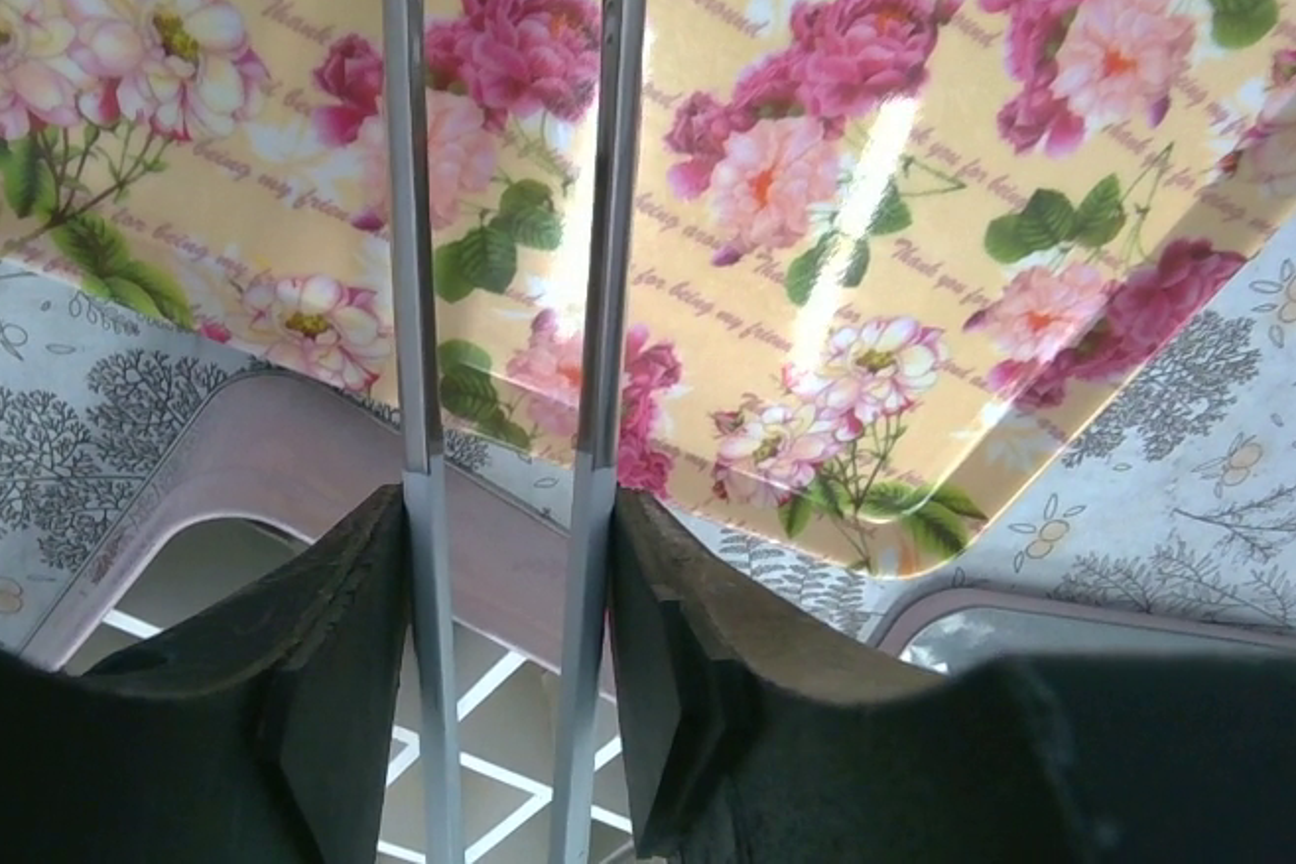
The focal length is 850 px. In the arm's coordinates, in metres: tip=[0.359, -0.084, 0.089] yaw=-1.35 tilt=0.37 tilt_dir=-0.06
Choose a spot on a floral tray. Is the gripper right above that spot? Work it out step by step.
Floral tray: pixel (995, 121)
Spot straight below the gripper: (488, 331)
Gap right in the picture: about 0.119 m
Gap up in the picture: about 0.050 m
Picture right, in the arm's axes = (cos(yaw), sin(yaw)) = (cos(-1.35), sin(-1.35)) = (0.219, -0.976)
Picture up, in the arm's axes = (-sin(yaw), cos(yaw)) = (0.976, 0.219)
Move = gap right * picture right + gap up * picture up = 0.119 * (0.219, -0.976) + 0.050 * (0.976, 0.219) = (0.075, -0.105) m
New position = tip + move = (0.359, -0.084) + (0.075, -0.105) = (0.434, -0.189) m
Distance to move = sqrt(0.075^2 + (-0.105)^2) = 0.129 m
Lined up (within 0.02 m)? 0.129 >= 0.02, so no
